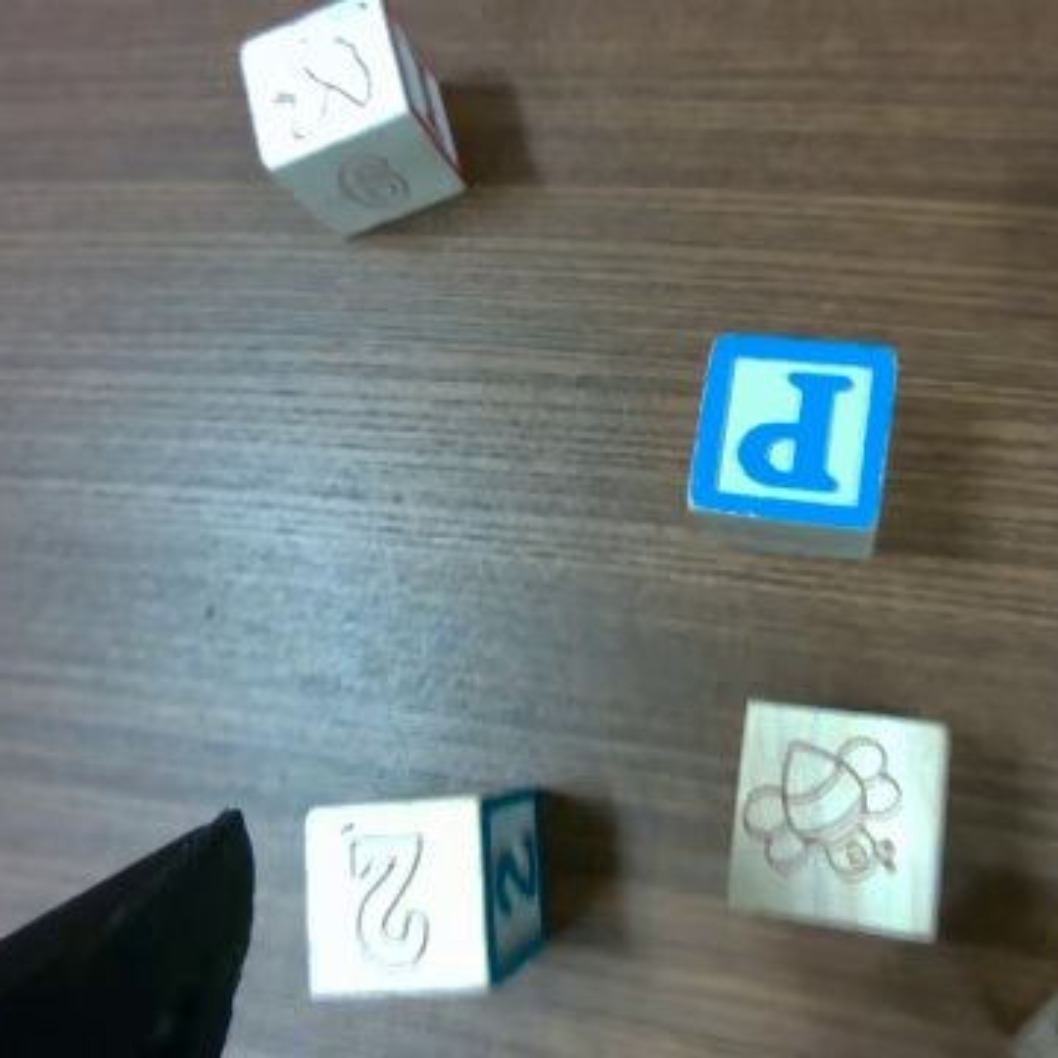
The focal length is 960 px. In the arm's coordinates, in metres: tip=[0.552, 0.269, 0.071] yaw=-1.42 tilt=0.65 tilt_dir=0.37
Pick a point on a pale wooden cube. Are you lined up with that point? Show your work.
Pale wooden cube: at (836, 853)
Going straight down, the gripper lands at: (716, 826)
Offset right in the picture ~ 0.018 m
Offset up in the picture ~ -0.003 m
Picture right, in the arm's axes = (cos(yaw), sin(yaw)) = (cos(-1.42), sin(-1.42)) = (0.150, -0.989)
Picture up, in the arm's axes = (-sin(yaw), cos(yaw)) = (0.989, 0.150)
Move = offset right * picture right + offset up * picture up = 0.018 * (0.150, -0.989) + (-0.003) * (0.989, 0.150) = (0.000, -0.018) m
Target = tip + move = (0.552, 0.269) + (0.000, -0.018) = (0.552, 0.251) m
Length of the move = sqrt(0.000**2 + (-0.018)**2) = 0.018 m
Lined up (within 0.02 m)? 0.018 < 0.02, so yes
